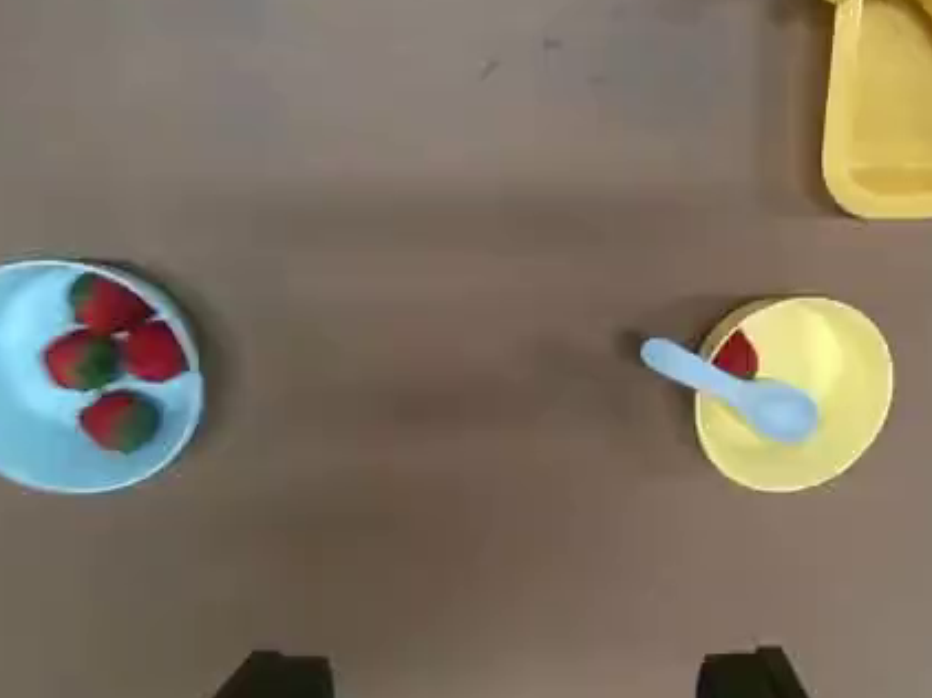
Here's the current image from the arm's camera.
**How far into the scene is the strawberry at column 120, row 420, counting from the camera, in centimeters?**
42.3 centimeters

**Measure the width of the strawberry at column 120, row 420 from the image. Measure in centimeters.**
3.2 centimeters

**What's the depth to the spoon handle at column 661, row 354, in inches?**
17.8 inches

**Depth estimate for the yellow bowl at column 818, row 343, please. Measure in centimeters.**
51.6 centimeters

